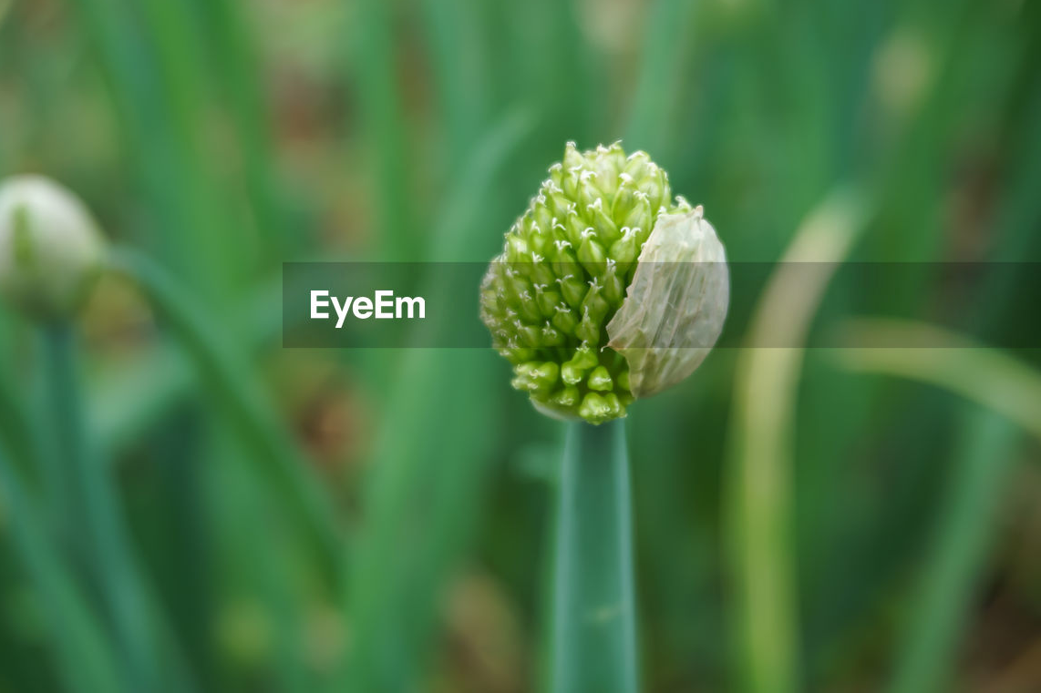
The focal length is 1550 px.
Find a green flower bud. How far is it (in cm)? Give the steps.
Pixel: (603, 287)
Opposite edges: (569, 418), (641, 152)
Apparent span = sqrt((641 - 569)^2 + (418 - 152)^2) = 276 px
True span: about 3.3 cm
Distance from the camera = focal length * true span / apparent span = 1550 * 3.3 / 276 = 18.5 cm
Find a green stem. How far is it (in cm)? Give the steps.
Pixel: (594, 565)
Opposite edges: (594, 427), (594, 688)
Apparent span = 688 - 427 = 261 px
True span: about 3.3 cm
Distance from the camera = focal length * true span / apparent span = 1550 * 3.3 / 261 = 19.6 cm
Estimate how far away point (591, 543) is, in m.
0.19
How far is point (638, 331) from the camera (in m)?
0.18
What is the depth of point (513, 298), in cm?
18.8
